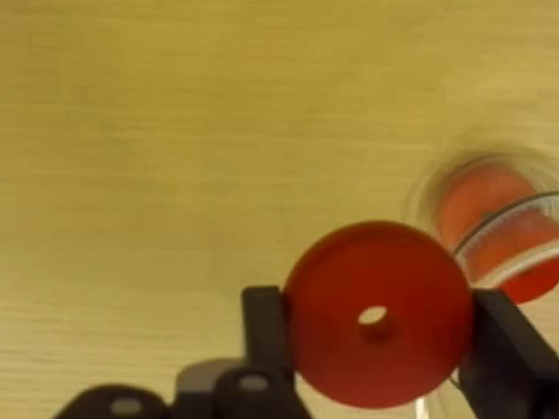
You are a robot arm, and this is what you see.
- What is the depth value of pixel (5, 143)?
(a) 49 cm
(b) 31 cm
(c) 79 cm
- b
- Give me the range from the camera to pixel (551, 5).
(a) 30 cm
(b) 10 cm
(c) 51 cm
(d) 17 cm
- a
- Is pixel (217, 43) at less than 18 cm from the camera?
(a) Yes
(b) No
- b
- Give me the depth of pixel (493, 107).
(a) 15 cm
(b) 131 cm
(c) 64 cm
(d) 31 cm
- d
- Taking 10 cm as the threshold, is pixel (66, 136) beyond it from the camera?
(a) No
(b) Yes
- b
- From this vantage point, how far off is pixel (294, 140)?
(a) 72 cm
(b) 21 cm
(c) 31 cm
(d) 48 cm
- c
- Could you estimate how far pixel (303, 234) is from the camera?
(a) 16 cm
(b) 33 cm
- b
